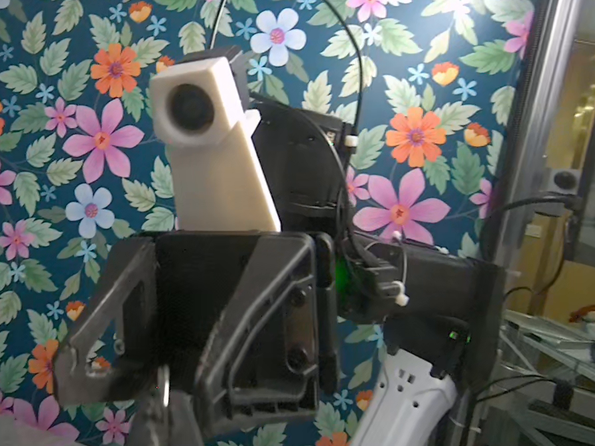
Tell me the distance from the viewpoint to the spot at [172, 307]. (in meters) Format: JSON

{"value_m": 0.204}

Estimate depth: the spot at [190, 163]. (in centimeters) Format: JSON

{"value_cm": 20.0}

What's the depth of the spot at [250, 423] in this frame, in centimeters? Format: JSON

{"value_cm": 15.2}

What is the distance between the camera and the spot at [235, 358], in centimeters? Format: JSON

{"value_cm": 14.3}

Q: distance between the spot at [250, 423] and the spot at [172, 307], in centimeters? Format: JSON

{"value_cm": 7.0}

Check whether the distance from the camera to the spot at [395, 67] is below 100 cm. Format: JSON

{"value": true}

